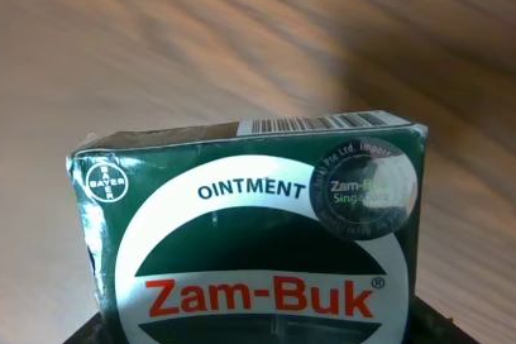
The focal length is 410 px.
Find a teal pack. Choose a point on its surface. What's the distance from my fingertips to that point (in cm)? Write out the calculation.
Where the fingertips would meet: pixel (243, 331), depth ≈ 9.5 cm
Teal pack: pixel (252, 215), depth ≈ 7.1 cm
Ahead = object depth - fingertip depth = 7.1 - 9.5 = -2.4 cm
Right of the fingertips ≈ 0.2 cm
Down from the fingertips ≈ -2.9 cm
Distance = √(ahead² + right² + down²) = √((-2.4)² + 0.2² + (-2.9)²) = 3.8 cm
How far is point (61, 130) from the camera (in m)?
0.21
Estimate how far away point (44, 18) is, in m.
0.21
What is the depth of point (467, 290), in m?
0.16
